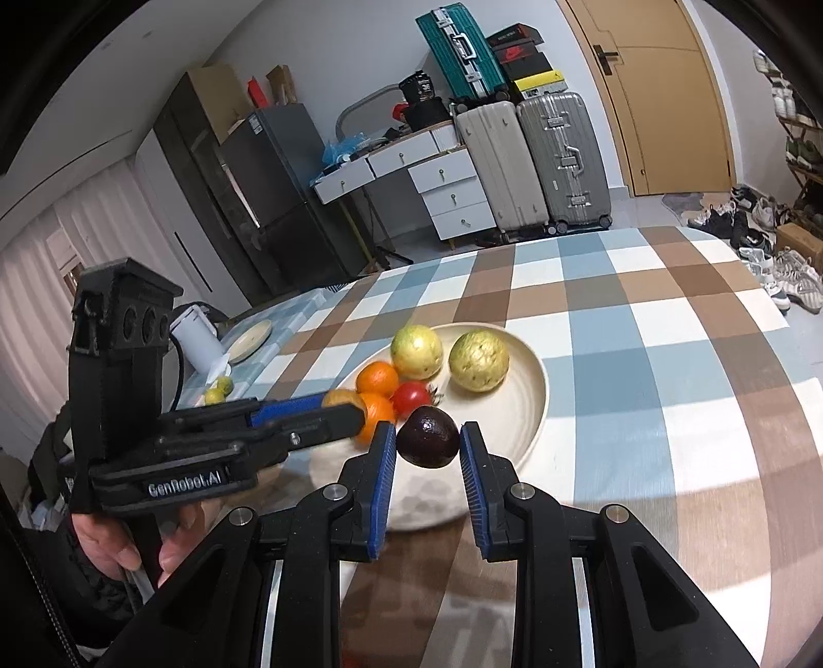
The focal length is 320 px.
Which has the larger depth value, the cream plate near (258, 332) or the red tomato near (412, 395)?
the cream plate
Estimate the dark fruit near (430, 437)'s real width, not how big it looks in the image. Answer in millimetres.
24 millimetres
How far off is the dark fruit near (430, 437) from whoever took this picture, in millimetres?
119 millimetres
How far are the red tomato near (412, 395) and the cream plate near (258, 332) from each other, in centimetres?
84.6 centimetres
